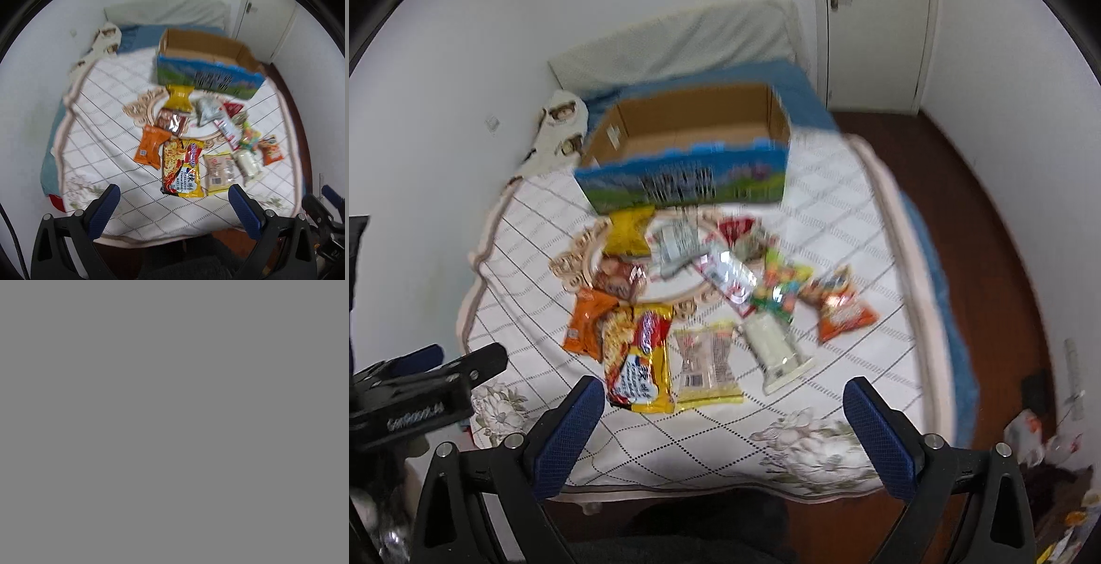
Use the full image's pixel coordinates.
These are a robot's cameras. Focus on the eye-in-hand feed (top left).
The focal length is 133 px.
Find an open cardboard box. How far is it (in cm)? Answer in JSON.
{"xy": [207, 64], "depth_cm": 27.3}
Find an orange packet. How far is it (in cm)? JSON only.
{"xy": [151, 148], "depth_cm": 32.6}
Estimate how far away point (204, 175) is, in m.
0.328
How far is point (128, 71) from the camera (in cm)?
36.5
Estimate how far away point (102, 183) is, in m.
0.300
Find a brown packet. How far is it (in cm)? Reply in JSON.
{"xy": [172, 122], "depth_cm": 33.8}
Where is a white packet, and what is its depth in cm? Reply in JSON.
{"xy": [247, 163], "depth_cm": 32.7}
